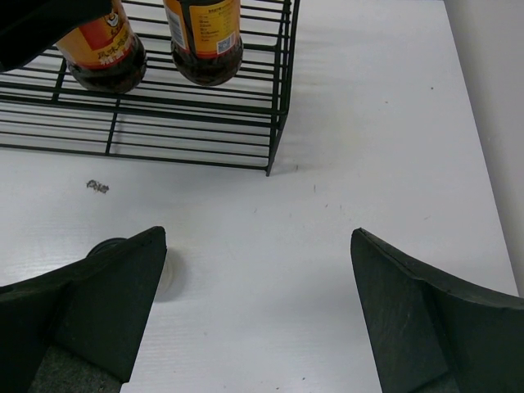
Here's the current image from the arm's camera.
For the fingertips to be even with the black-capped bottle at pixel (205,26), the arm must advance 6.4 in.
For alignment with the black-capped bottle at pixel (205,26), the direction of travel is left.
